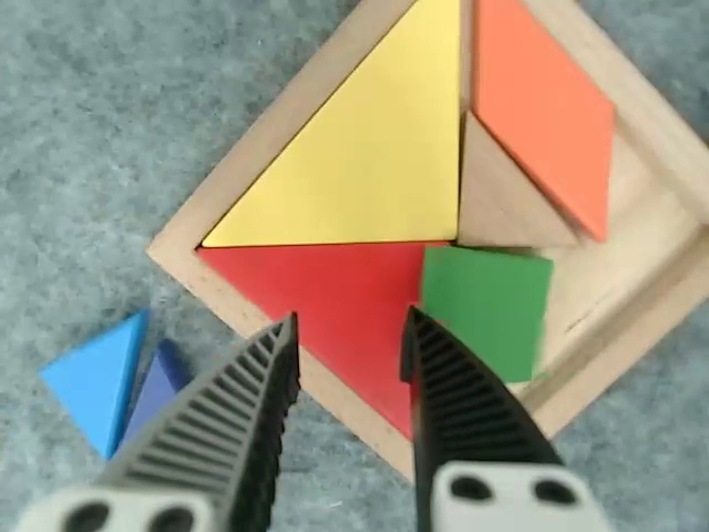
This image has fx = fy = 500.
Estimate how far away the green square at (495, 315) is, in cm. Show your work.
True span ≈ 3.4 cm
Endpoints: (420, 305), (544, 322)
Apparent span = √((544 − 420)² + (322 − 305)²) = 125 px
Distance = focal length × true span ÷ apparent span = 500 × 3.4 ÷ 125 = 13.6 cm
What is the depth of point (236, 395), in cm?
9.6
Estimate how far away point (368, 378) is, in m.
0.14
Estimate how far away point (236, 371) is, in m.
0.10
